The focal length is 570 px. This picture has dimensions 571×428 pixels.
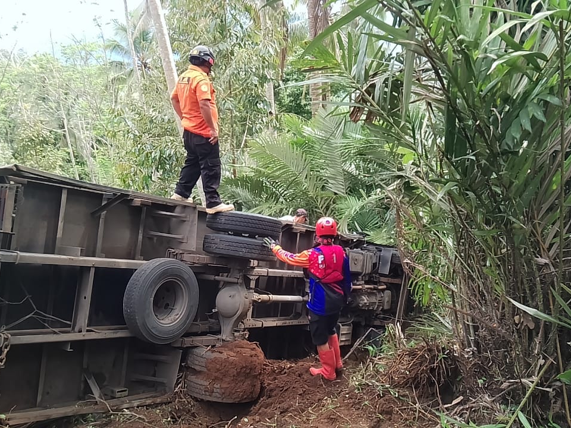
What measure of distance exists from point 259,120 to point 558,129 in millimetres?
9559

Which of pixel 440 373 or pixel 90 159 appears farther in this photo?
pixel 90 159

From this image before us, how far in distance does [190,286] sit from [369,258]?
3.35m

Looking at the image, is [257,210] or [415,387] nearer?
[415,387]

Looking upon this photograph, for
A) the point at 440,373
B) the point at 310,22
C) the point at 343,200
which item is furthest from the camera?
the point at 310,22

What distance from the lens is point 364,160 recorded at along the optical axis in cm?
516

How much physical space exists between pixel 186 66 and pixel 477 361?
34.4ft

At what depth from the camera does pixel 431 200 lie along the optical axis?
352 centimetres

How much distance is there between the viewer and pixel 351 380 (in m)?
5.59

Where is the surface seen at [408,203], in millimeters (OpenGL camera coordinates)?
(873, 78, -4042)

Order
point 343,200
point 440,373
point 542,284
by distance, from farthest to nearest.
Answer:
point 343,200 → point 440,373 → point 542,284

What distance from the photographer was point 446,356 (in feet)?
15.2

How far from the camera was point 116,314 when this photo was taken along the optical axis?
516 cm

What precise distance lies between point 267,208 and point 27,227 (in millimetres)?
7129

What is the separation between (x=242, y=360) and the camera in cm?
524

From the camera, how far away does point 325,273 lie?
618cm

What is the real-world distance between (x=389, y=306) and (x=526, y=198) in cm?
571

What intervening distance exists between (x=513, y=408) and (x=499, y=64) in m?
2.04

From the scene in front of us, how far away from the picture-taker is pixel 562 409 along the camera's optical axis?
309 centimetres

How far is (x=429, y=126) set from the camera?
3648 mm

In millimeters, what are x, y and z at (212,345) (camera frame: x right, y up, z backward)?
(-701, -1266, -5435)

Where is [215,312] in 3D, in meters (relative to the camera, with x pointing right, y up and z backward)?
(-0.72, -1.03, -5.85)

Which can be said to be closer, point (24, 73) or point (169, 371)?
point (169, 371)
